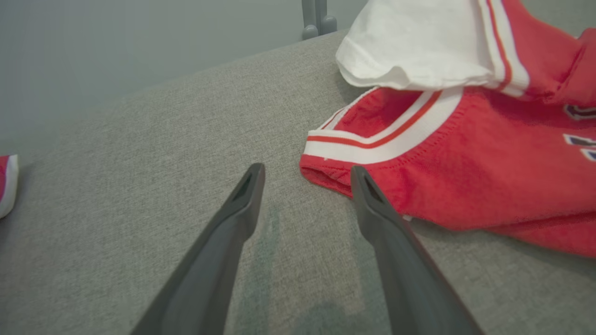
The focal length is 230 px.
the garment at column 465, row 153 depth:
94 millimeters
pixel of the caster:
No caster in this image
greater camera distance (point column 81, row 37, point column 234, row 134):
Point column 81, row 37
